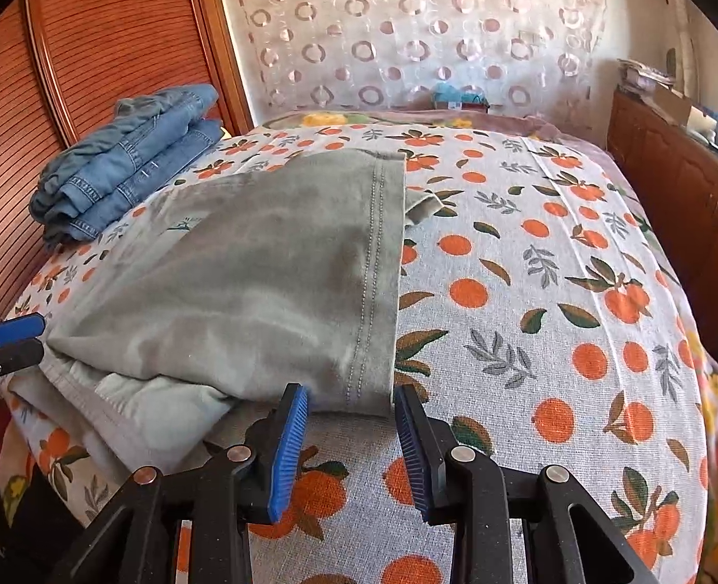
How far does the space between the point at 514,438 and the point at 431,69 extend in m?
2.08

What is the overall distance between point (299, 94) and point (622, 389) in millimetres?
2334

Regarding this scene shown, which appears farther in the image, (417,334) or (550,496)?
(417,334)

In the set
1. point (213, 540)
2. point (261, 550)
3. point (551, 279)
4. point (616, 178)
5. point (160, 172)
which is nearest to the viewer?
point (213, 540)

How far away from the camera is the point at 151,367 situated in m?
0.14

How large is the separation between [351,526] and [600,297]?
0.733 ft

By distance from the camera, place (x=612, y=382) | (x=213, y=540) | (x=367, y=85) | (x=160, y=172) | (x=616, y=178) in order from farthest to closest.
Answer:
1. (x=367, y=85)
2. (x=616, y=178)
3. (x=160, y=172)
4. (x=612, y=382)
5. (x=213, y=540)

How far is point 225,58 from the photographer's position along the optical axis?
1036mm

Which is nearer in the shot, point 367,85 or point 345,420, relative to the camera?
point 345,420

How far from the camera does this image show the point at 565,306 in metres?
0.19

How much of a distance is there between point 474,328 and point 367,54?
206.4cm

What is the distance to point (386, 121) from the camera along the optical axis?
1175mm

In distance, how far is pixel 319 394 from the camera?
13.3 cm

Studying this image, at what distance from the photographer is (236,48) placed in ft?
5.66

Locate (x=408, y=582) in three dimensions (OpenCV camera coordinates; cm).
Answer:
(2.3, 12.2, 9.9)

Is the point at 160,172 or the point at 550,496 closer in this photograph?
the point at 550,496

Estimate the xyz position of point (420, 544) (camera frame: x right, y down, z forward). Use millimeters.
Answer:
(28, 109, 111)

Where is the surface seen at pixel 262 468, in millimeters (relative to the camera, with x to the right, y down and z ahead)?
(-24, 43, 71)

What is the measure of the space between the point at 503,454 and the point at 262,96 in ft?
8.16

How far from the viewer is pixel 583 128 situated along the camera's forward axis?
149.8 cm

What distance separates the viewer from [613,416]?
137 mm

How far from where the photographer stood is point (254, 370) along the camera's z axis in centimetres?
13.8

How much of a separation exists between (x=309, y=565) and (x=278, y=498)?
83 mm
